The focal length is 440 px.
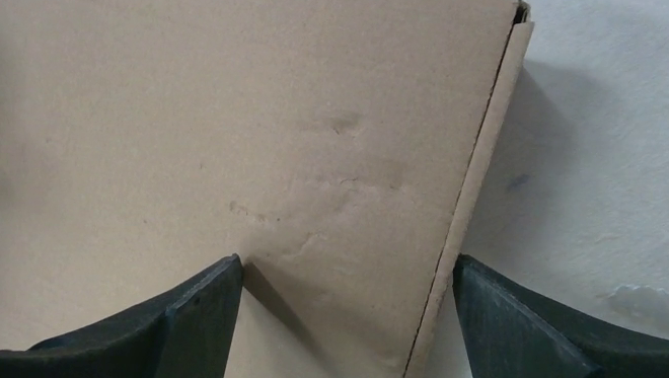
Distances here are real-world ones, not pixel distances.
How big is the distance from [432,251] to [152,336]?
3.17 inches

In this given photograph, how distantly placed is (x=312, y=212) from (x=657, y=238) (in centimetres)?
12.1

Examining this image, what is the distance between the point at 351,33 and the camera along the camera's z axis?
13.6 centimetres

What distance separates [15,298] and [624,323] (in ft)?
0.806

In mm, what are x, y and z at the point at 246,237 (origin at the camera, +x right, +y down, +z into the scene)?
(-30, 17, 154)

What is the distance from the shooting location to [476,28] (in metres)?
0.123

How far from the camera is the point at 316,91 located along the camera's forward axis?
14.1 cm

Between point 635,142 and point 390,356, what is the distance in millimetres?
114

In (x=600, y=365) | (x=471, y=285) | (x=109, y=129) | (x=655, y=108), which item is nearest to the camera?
(x=600, y=365)

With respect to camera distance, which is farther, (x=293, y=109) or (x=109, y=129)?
(x=109, y=129)

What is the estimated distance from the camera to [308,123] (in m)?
0.143

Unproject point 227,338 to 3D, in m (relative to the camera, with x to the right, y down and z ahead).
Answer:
(-0.032, 0.045, 0.134)

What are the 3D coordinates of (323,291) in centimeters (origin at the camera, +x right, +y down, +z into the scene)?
(-0.3, 3.4, 14.6)

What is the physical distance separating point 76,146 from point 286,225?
0.312 ft

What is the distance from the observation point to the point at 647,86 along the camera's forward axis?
0.149 metres

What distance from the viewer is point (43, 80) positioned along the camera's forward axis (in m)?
0.181

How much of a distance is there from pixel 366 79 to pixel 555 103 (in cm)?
8.2

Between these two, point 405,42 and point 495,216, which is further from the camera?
point 495,216

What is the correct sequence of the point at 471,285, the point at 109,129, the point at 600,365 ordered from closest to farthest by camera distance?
the point at 600,365 → the point at 471,285 → the point at 109,129

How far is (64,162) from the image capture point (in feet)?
0.590

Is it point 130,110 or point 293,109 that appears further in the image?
point 130,110

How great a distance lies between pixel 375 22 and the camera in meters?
0.133

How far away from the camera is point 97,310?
17.9cm
